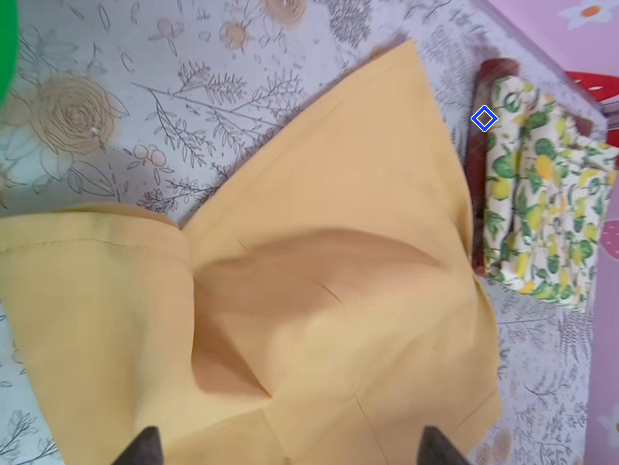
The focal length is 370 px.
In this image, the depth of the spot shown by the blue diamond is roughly 38.6cm.
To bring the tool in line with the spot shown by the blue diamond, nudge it right.
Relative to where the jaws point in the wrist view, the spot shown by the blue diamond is 1.8cm up.
